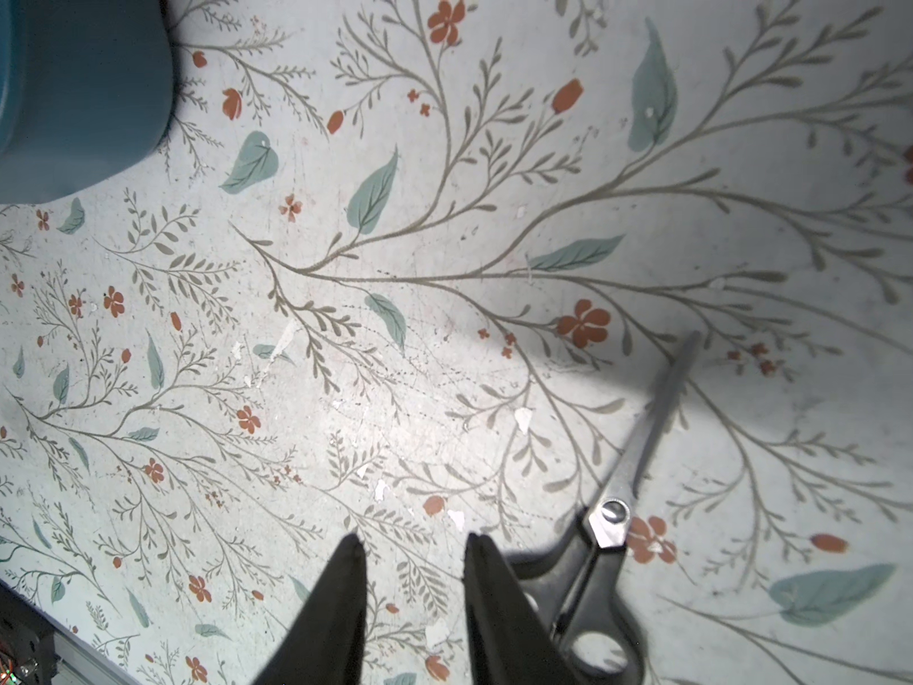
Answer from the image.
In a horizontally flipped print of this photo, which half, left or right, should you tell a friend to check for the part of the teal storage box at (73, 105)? right
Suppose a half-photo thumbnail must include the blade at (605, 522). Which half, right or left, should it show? right
